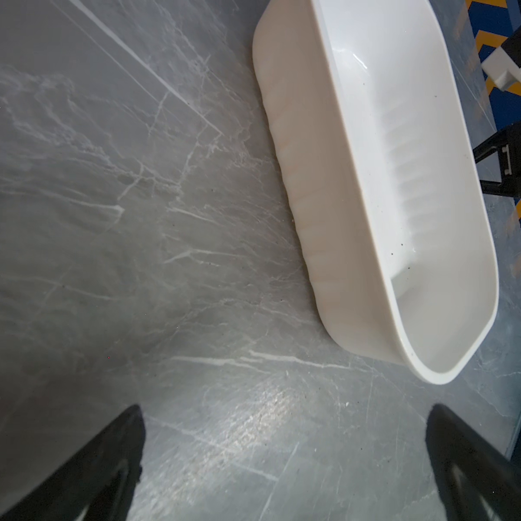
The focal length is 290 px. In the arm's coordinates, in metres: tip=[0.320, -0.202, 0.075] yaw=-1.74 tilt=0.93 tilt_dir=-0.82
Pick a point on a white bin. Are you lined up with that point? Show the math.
White bin: pixel (351, 60)
Going straight down, the gripper lands at: (215, 391)
Error right in the picture ~ 0.106 m
Error up in the picture ~ 0.237 m
Picture right, in the arm's axes = (cos(yaw), sin(yaw)) = (cos(-1.74), sin(-1.74)) = (-0.168, -0.986)
Picture up, in the arm's axes = (-sin(yaw), cos(yaw)) = (0.986, -0.168)
Move = error right * picture right + error up * picture up = 0.106 * (-0.168, -0.986) + 0.237 * (0.986, -0.168) = (0.216, -0.144) m
Goal = tip + move = (0.320, -0.202) + (0.216, -0.144) = (0.536, -0.346) m
Distance to move = sqrt(0.216**2 + (-0.144)**2) = 0.260 m
Lined up (within 0.02 m)? 0.260 >= 0.02, so no
